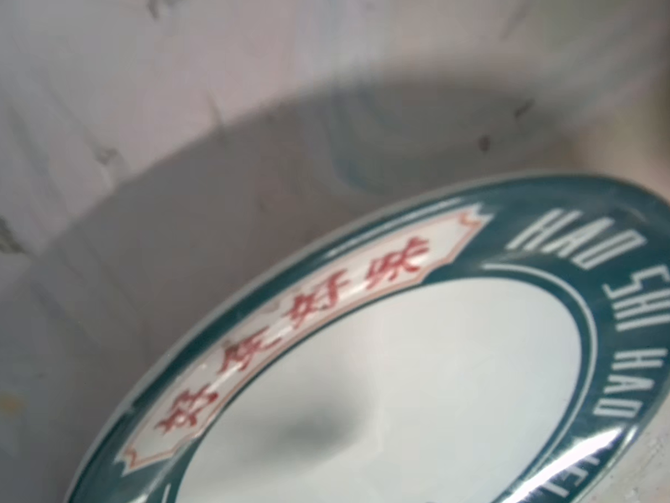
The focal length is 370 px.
what depth is pixel (588, 255) at
a) 9.4 cm
b) 19.1 cm
Answer:
a)
Pixel (456, 430) — depth?
a) 7.8 cm
b) 19.7 cm
c) 31.5 cm
d) 12.4 cm
Answer:
d)
What is the distance between the camera and pixel (558, 25)?
a) 12.6 cm
b) 5.6 cm
c) 8.4 cm
Answer:
c)
